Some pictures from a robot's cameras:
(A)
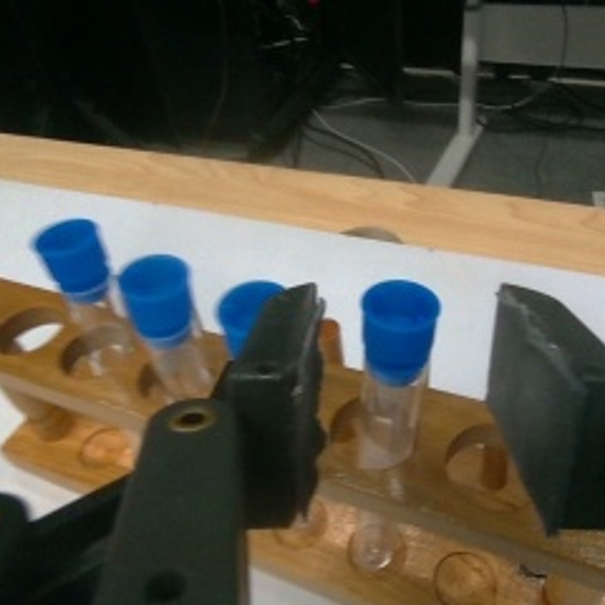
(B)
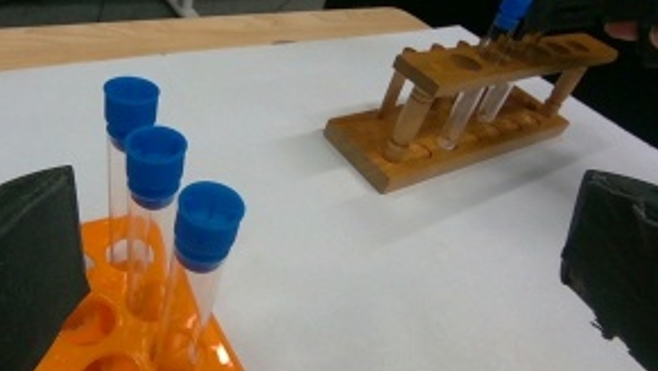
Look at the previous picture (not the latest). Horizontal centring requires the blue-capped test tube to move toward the right.
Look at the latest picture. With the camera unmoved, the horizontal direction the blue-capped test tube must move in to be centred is right.
